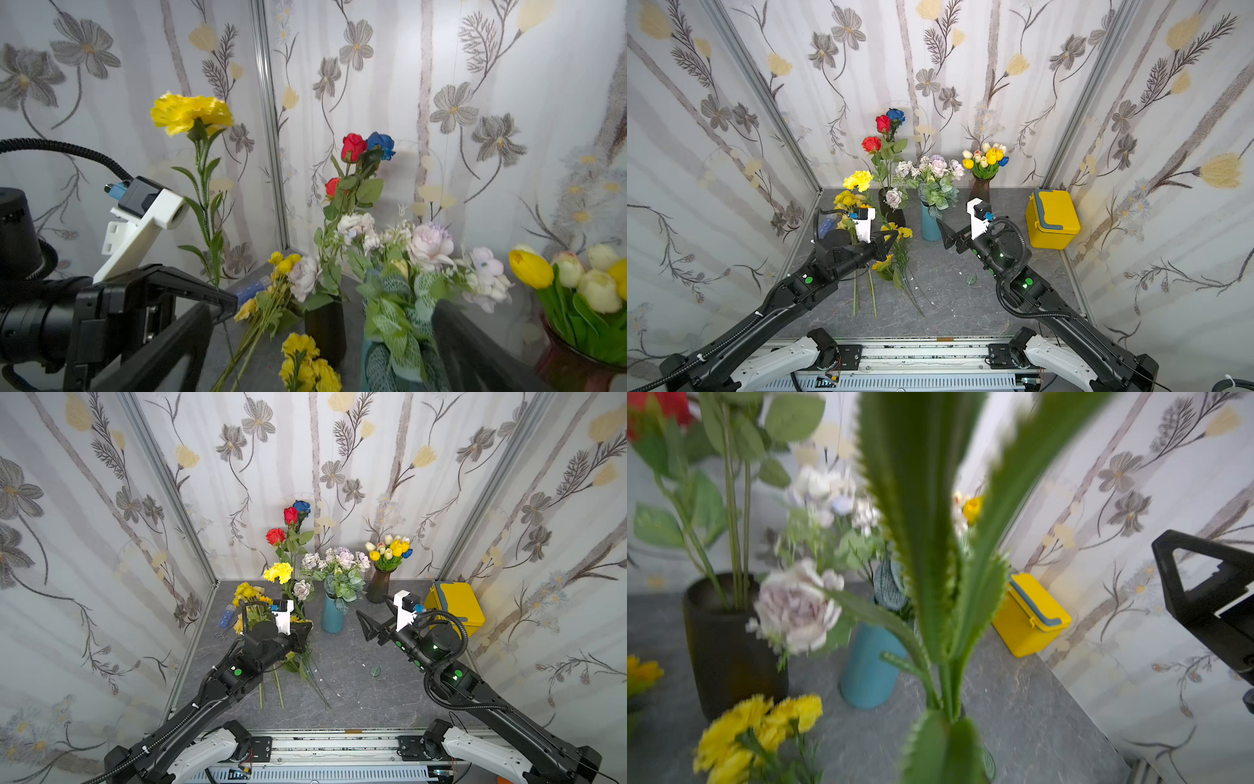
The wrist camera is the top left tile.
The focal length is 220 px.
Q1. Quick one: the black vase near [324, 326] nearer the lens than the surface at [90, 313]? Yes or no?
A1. No.

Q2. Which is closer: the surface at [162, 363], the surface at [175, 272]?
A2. That would be the surface at [162, 363].

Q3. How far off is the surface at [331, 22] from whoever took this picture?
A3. The surface at [331, 22] sits about 61.6 cm away.

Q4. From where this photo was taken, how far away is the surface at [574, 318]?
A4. It's 28.2 cm away.

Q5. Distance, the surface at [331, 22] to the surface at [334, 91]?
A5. They're about 17.0 cm apart.

